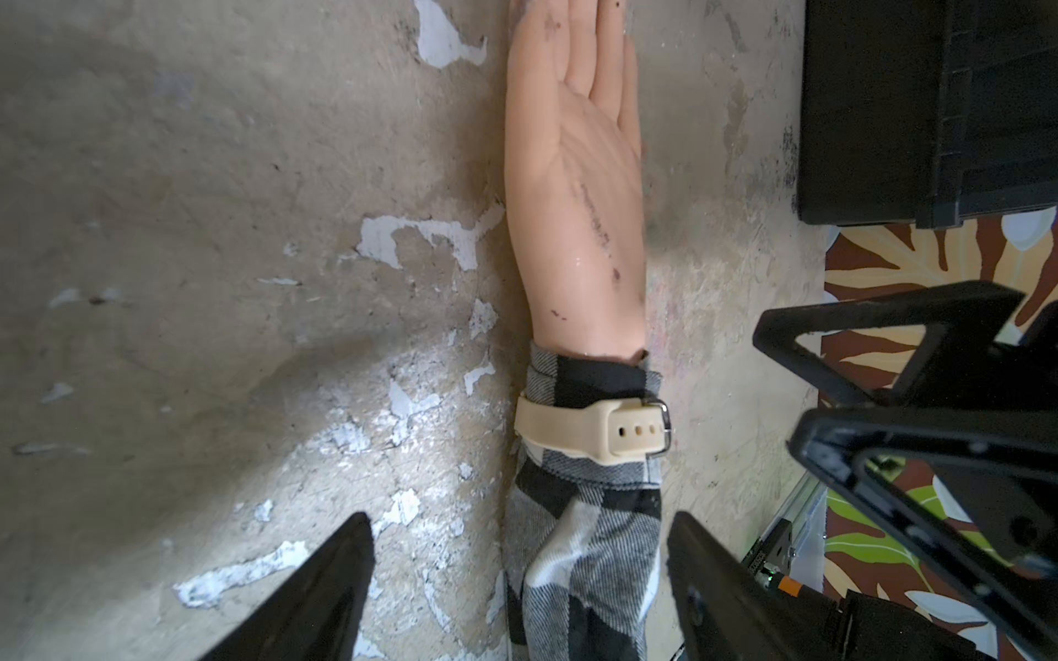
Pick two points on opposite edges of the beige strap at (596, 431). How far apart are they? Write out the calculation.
Actual size ≈ 5.9 cm
Opposite edges: (515, 428), (670, 434)
Size in the image = √((670 - 515)² + (434 - 428)²) = 155 px
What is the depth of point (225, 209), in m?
0.10
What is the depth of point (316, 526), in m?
0.12
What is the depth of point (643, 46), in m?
0.21
